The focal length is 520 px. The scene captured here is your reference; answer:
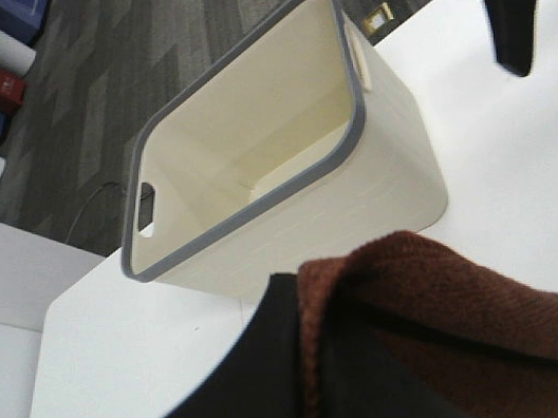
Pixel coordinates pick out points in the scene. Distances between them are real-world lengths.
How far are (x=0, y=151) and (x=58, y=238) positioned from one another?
7.014 ft

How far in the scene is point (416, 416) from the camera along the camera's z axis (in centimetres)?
6.7

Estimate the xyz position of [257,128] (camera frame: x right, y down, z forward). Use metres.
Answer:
(-0.031, -0.117, 0.749)

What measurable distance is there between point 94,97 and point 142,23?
24.24 inches

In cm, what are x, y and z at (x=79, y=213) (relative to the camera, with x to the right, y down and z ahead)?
(-116.1, 2.4, 311.5)

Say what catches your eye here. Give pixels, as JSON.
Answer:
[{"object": "towel", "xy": [468, 302]}]

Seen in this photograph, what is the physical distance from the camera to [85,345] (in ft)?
3.392

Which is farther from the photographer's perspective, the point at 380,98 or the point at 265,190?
the point at 265,190

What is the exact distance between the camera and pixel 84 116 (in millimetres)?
3698

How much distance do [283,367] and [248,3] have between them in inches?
110.96

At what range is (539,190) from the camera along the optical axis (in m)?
0.524

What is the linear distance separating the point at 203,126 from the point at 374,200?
0.314 metres

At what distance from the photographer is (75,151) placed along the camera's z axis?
11.662 feet

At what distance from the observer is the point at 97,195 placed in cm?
305.4

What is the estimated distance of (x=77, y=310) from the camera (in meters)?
1.108

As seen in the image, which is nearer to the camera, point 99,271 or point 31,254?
point 99,271

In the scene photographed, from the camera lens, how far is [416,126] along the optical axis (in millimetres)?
612
